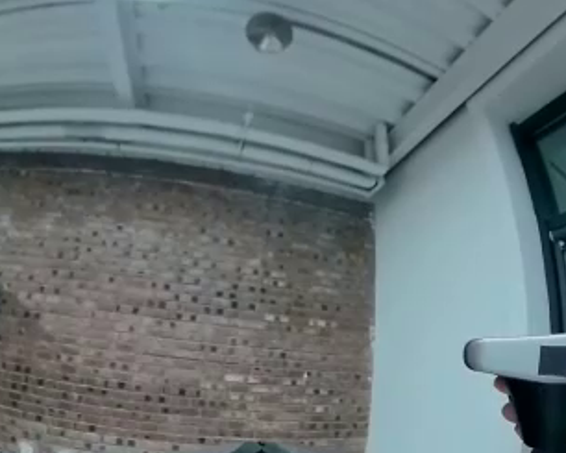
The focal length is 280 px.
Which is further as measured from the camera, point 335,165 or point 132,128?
point 335,165

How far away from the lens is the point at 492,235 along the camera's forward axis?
47.70 inches

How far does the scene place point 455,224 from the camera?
1.467 meters

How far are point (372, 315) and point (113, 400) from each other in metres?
1.821

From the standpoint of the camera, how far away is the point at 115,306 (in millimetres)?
1439

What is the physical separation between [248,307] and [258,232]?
0.526 meters

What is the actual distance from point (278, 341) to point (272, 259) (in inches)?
21.36

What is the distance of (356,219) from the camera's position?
2.223 metres

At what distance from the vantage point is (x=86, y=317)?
135.6cm

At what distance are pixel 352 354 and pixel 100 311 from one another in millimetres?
1667

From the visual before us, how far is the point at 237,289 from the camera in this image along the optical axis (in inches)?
67.30

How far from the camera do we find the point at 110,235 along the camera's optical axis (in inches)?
63.18

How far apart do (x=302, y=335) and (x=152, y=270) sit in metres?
1.044

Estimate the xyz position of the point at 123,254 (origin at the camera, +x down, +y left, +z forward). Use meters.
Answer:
(0.132, 0.988, 1.582)

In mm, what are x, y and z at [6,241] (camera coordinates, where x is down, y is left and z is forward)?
(-30, 1798, 1375)

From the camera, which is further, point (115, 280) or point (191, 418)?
point (115, 280)

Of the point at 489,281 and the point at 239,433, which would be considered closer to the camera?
the point at 489,281

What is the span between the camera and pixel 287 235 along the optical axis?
1.975m

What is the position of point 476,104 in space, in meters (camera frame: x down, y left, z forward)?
(-0.731, -1.062, 1.442)

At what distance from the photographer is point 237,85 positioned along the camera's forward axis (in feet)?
5.925

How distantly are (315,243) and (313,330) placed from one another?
2.032ft
